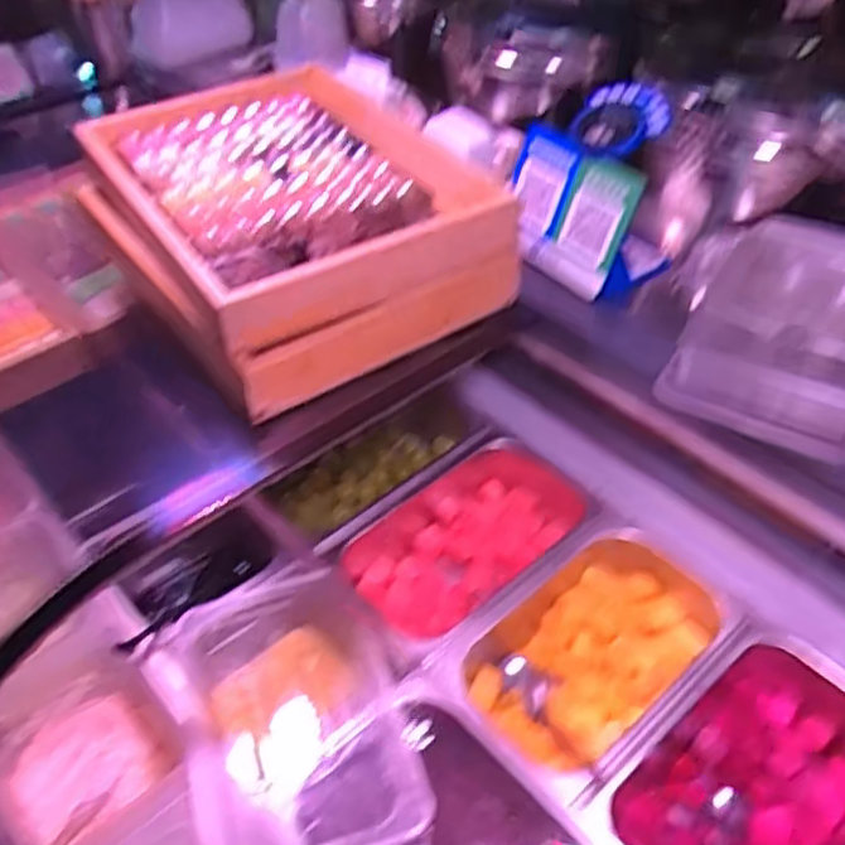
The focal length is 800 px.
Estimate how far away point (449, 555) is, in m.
0.787
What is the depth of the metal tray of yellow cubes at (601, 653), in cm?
73.7
